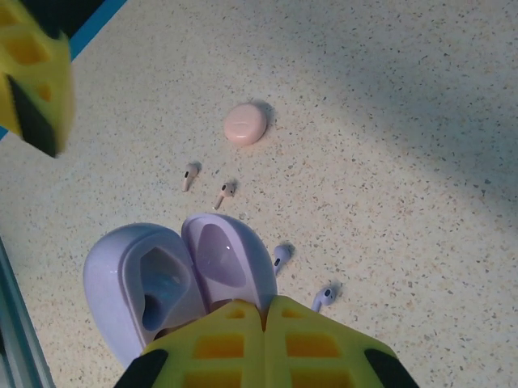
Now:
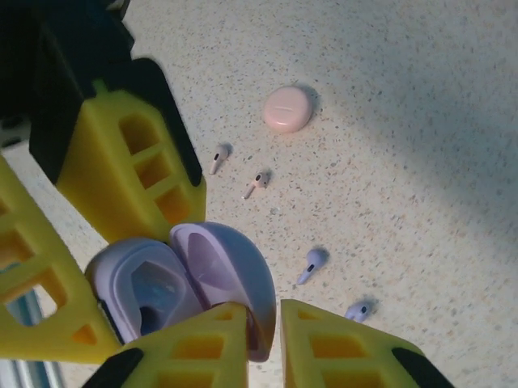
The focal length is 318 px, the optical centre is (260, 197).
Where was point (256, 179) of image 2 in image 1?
[222, 188]
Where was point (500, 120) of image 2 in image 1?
[429, 106]
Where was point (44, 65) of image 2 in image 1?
moved
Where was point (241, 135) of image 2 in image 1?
[208, 152]
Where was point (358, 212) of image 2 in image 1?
[317, 205]
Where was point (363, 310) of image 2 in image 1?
[326, 293]
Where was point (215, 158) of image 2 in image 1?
[186, 176]
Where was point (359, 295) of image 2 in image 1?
[325, 281]
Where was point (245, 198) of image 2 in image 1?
[216, 208]
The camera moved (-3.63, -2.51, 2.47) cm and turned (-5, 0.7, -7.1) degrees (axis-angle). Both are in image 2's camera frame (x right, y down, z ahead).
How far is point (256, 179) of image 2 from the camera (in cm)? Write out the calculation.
In image 1: (222, 188)
Lens distortion: small
Without the rotation = (222, 188) rotated by (5, -0.7, 7.1) degrees = (221, 155)
Disparity in x = 221 - 256 = -35 px
Pixels from centre = 221 - 260 = -39 px
Depth = (focal length * move right - pixels from centre * move ahead) / disparity = (318 * (-3.63) - (-39) * 2.47) / (-35) = (-1154.34 - (-96.33)) / (-35) = -1058.01 / (-35) = 30.2 cm
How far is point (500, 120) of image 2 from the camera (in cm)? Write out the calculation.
In image 1: (429, 106)
Lens distortion: small
Without the rotation = (429, 106) rotated by (5, -0.7, 7.1) degrees = (440, 98)
Disparity in x = 440 - 500 = -60 px
Pixels from centre = 440 - 260 = 180 px
Depth = (focal length * move right - pixels from centre * move ahead) / disparity = (318 * (-3.63) - 180 * 2.47) / (-60) = (-1154.34 - 444.6) / (-60) = -1598.94 / (-60) = 26.6 cm
